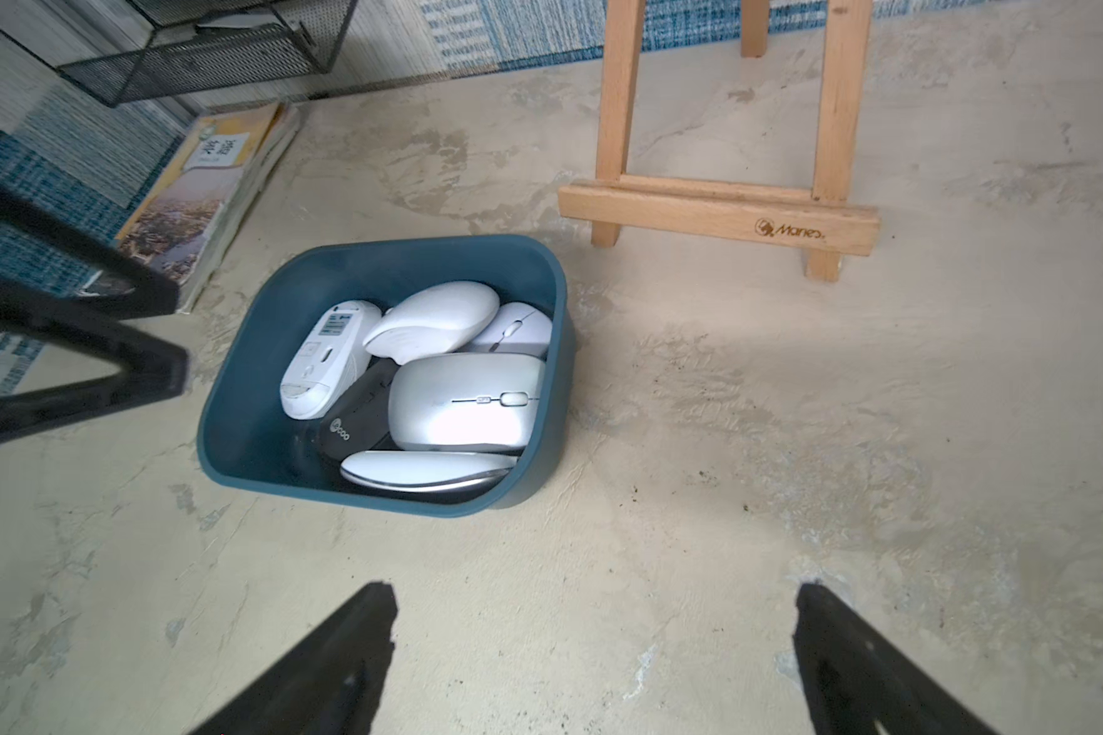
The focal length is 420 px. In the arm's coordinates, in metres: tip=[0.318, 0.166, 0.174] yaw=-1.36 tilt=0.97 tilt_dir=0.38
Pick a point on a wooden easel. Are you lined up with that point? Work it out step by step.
Wooden easel: at (794, 217)
Where the gripper would land if lowered vertically: (664, 614)
Error right in the image ≈ 0.092 m
Error up in the image ≈ 0.184 m
Image right, in the arm's axes = (cos(yaw), sin(yaw)) = (cos(-1.36), sin(-1.36)) = (0.209, -0.978)
Image up, in the arm's axes = (-sin(yaw), cos(yaw)) = (0.978, 0.209)
Move = error right · image right + error up · image up = 0.092 · (0.209, -0.978) + 0.184 · (0.978, 0.209) = (0.199, -0.052) m
New position = tip + move = (0.318, 0.166) + (0.199, -0.052) = (0.517, 0.114) m
Length of the move = √(0.199² + (-0.052)²) = 0.206 m
Lined up (within 0.02 m)? 0.206 ≥ 0.02, so no
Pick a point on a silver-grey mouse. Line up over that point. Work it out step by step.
Silver-grey mouse: at (465, 397)
Where the gripper would land if lowered vertically: (664, 614)
Error right in the image ≈ -0.109 m
Error up in the image ≈ 0.108 m
Image right, in the arm's axes = (cos(yaw), sin(yaw)) = (cos(-1.36), sin(-1.36)) = (0.209, -0.978)
Image up, in the arm's axes = (-sin(yaw), cos(yaw)) = (0.978, 0.209)
Move = error right · image right + error up · image up = -0.109 · (0.209, -0.978) + 0.108 · (0.978, 0.209) = (0.083, 0.129) m
New position = tip + move = (0.318, 0.166) + (0.083, 0.129) = (0.401, 0.295) m
Length of the move = √(0.083² + 0.129²) = 0.153 m
Already lined up (within 0.02 m)? 0.153 ≥ 0.02, so no
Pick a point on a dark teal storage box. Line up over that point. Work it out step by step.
Dark teal storage box: at (256, 451)
Where the gripper would land if lowered vertically: (664, 614)
Error right in the image ≈ -0.282 m
Error up in the image ≈ 0.093 m
Image right, in the arm's axes = (cos(yaw), sin(yaw)) = (cos(-1.36), sin(-1.36)) = (0.209, -0.978)
Image up, in the arm's axes = (-sin(yaw), cos(yaw)) = (0.978, 0.209)
Move = error right · image right + error up · image up = -0.282 · (0.209, -0.978) + 0.093 · (0.978, 0.209) = (0.032, 0.295) m
New position = tip + move = (0.318, 0.166) + (0.032, 0.295) = (0.350, 0.461) m
Length of the move = √(0.032² + 0.295²) = 0.297 m
Already lined up (within 0.02 m)? 0.297 ≥ 0.02, so no
